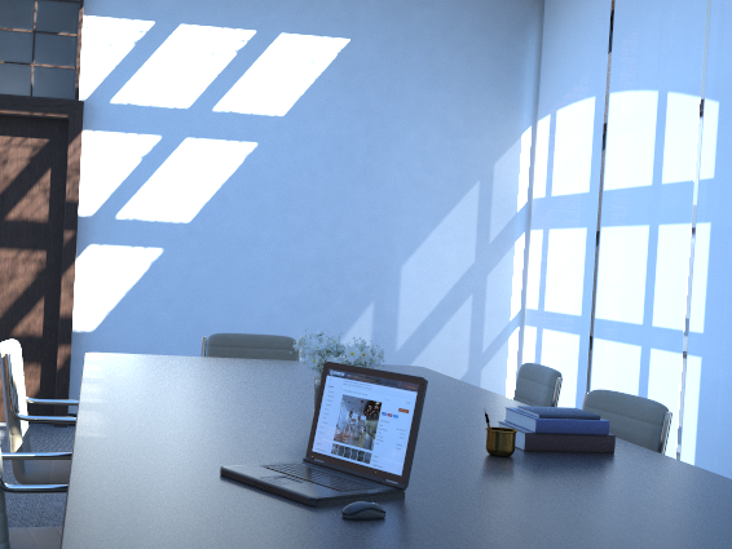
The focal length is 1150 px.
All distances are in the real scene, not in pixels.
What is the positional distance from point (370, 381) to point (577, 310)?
5577 mm

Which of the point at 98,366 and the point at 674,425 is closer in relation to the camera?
the point at 98,366

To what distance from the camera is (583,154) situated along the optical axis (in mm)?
8284

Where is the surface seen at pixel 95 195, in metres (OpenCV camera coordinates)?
(-2.03, -0.59, 8.50)

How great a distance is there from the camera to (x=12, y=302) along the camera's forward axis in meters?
8.43

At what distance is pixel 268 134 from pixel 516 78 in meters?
2.05

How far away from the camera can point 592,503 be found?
2.78 metres

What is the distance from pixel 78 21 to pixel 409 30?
254 cm

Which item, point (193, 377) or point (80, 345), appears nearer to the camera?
point (193, 377)

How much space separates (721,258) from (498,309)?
9.75 ft

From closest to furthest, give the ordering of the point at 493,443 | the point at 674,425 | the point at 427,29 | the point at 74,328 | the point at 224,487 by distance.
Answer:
the point at 224,487
the point at 493,443
the point at 674,425
the point at 74,328
the point at 427,29

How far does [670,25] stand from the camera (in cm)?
715

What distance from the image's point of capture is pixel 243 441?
3.34 meters

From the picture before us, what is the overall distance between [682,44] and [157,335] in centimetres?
425

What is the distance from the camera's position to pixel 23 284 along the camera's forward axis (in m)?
8.45

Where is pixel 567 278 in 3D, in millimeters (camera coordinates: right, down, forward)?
(1453, 30, 8438)

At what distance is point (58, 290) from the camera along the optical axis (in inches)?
335

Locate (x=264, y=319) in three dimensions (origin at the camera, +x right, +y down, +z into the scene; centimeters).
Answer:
(-79, 35, 882)

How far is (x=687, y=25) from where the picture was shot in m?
6.95

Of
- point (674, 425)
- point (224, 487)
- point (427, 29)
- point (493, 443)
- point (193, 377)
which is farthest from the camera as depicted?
point (427, 29)

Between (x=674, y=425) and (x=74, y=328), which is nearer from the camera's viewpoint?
(x=674, y=425)

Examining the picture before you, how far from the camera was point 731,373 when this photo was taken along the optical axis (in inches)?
247

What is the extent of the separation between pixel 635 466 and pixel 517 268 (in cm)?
597
